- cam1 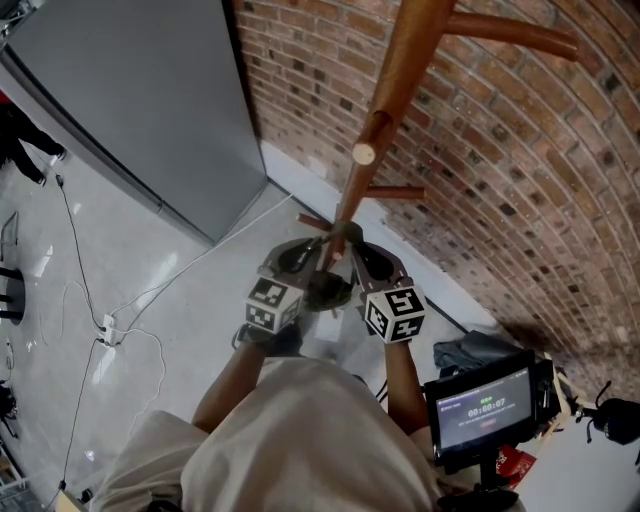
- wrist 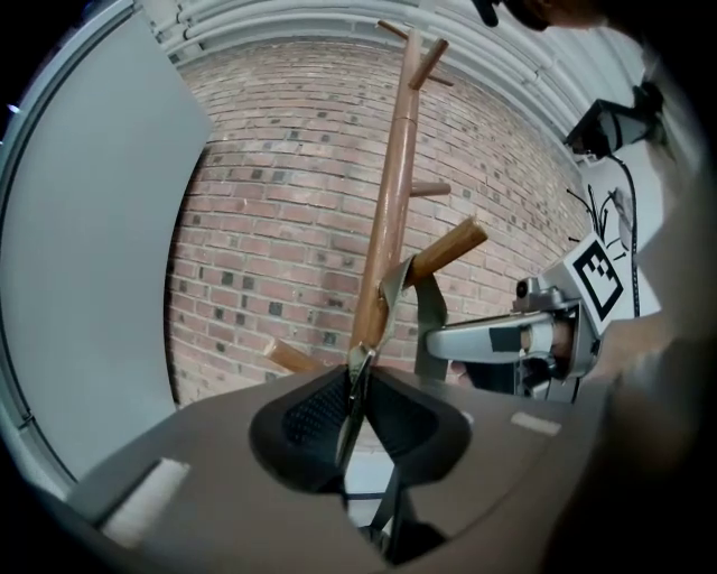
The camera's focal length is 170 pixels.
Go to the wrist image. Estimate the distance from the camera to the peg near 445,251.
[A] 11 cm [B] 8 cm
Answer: A
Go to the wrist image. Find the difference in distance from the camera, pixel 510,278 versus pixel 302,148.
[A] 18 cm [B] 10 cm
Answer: B
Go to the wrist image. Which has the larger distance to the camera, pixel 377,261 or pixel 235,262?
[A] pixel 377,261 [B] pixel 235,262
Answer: B
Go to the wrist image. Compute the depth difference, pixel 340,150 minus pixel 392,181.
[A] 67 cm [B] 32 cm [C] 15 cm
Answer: B
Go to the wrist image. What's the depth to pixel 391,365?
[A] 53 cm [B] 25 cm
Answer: A
